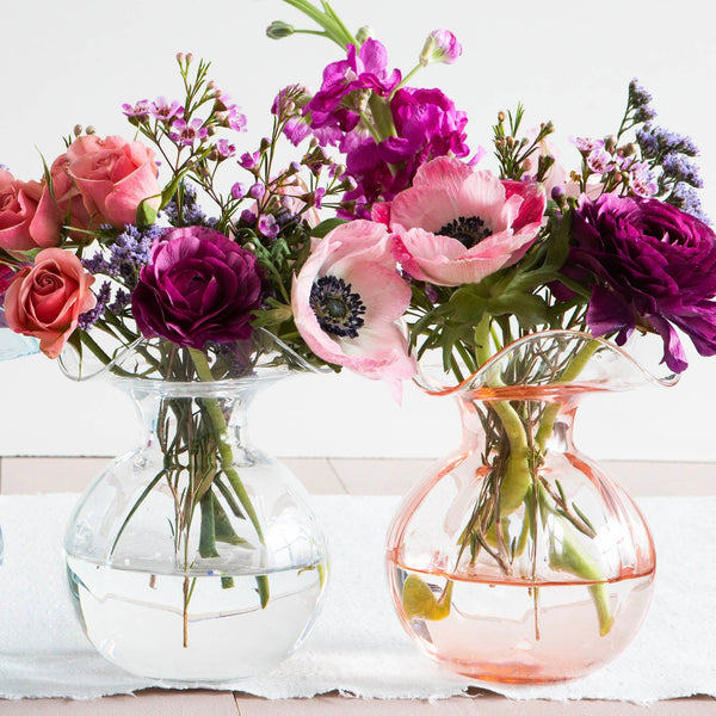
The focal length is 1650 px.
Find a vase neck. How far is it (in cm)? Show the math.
Position in the image: (193, 409)
Endpoints: (136, 408), (247, 411)
Size in pixels = √((247 - 136)² + (411 - 408)²) = 111 px
True size ≈ 5.0 cm
Distance = focal length · true size / size in pixels = 1650 · 5.0 / 111 = 74.3 cm
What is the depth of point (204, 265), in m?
0.669
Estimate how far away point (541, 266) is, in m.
0.704
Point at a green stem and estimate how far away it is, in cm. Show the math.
Position in the image: (227, 458)
Endpoints: (193, 349), (265, 606)
Size in pixels = √((265 - 193)² + (606 - 349)²) = 267 px
True size ≈ 12.0 cm
Distance = focal length · true size / size in pixels = 1650 · 12.0 / 267 = 74.2 cm
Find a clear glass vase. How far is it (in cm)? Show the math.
Position in the image: (525, 525)
Endpoints: (504, 680), (551, 332)
Size in pixels = √((551 - 504)² + (680 - 332)²) = 351 px
True size ≈ 15.9 cm
Distance = focal length · true size / size in pixels = 1650 · 15.9 / 351 = 74.7 cm
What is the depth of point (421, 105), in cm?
70.9
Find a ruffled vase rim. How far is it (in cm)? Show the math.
Position in the image: (572, 384)
Endpoints: (414, 380), (679, 375)
Size in pixels = √((679 - 414)² + (380 - 375)²) = 265 px
True size ≈ 11.6 cm
Distance = focal length · true size / size in pixels = 1650 · 11.6 / 265 = 72.2 cm
